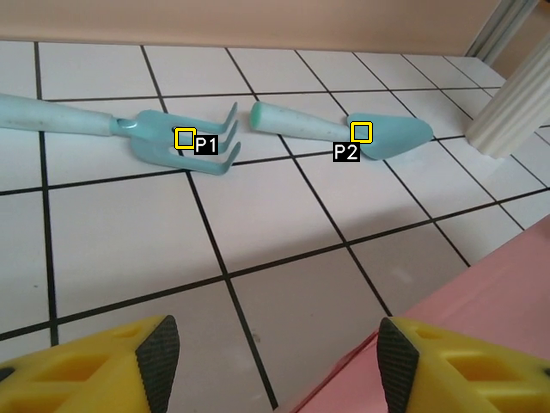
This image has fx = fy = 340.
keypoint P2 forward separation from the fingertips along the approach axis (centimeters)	28.7
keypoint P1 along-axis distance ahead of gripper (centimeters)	21.9
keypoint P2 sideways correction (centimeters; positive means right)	+8.9
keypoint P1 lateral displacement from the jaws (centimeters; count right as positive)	-7.9
